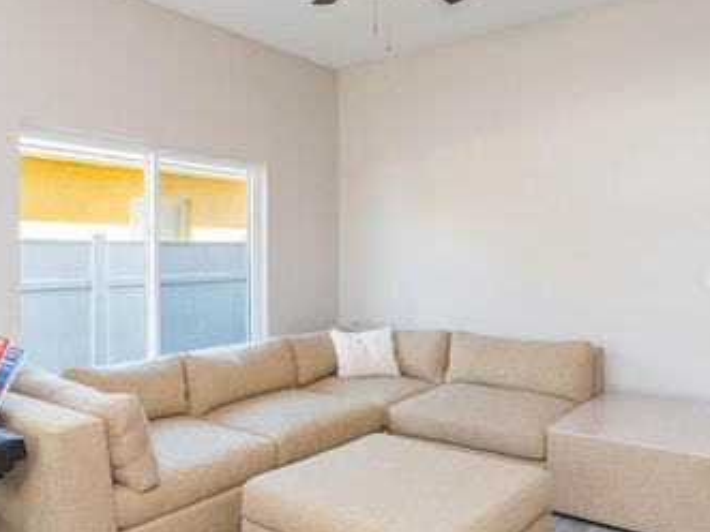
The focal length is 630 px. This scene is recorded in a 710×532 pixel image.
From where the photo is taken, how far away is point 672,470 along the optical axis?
291cm

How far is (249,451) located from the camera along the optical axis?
116 inches

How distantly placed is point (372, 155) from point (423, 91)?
25.8 inches

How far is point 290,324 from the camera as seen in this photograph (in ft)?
15.9

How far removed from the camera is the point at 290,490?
245 centimetres

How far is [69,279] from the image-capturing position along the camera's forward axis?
11.7 ft

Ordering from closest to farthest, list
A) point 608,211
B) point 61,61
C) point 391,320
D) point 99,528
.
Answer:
point 99,528, point 61,61, point 608,211, point 391,320

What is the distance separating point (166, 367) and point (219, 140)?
166cm

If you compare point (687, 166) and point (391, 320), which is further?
point (391, 320)

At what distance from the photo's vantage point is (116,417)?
2.35 meters

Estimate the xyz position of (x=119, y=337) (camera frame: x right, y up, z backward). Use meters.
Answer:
(-1.46, -0.45, -3.80)

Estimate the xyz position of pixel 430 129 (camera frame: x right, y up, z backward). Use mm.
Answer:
(553, 1027, -4847)

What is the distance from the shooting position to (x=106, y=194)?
3772 millimetres

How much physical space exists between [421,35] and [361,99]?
873mm

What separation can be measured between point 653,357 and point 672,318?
0.85 feet

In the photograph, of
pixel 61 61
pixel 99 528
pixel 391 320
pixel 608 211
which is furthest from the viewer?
pixel 391 320

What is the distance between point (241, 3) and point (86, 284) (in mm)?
1943

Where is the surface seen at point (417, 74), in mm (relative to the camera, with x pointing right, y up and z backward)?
(460, 1463, -4890)

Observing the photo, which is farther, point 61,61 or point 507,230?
point 507,230

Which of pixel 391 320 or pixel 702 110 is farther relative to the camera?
pixel 391 320

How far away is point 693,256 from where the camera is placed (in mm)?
3805

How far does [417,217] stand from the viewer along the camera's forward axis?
4.92 metres

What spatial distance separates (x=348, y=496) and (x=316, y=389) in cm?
184
